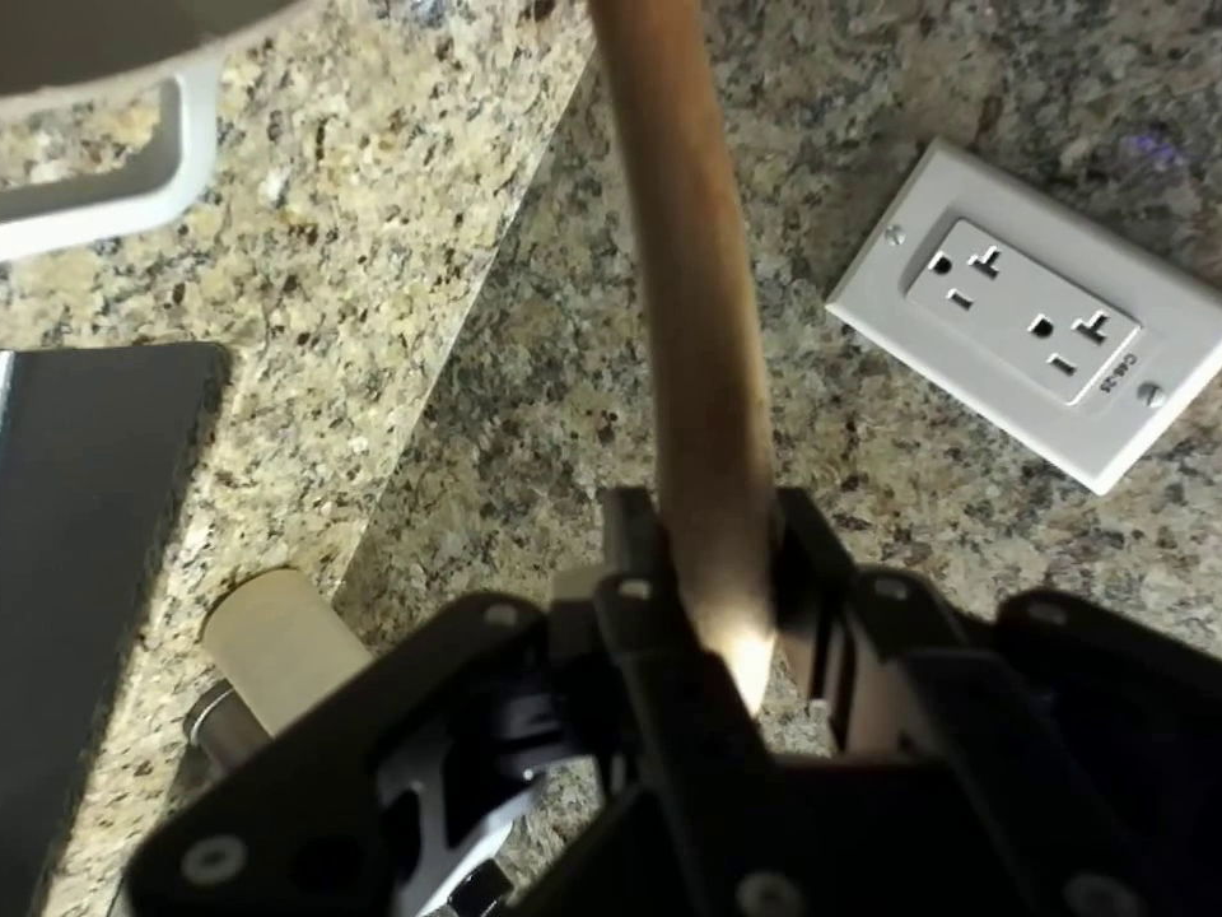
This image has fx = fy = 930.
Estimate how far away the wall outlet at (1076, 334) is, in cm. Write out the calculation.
Actual size ≈ 11.3 cm
Endpoints: (888, 208), (1184, 407)
Apparent size = sqrt((1184 - 888)^2 + (407 - 208)^2) = 357 px
Distance = focal length * actual size / apparent size = 930 * 11.3 / 357 = 29.4 cm
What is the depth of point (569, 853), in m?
0.086
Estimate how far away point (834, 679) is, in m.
0.134
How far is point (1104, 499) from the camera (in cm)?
30.9
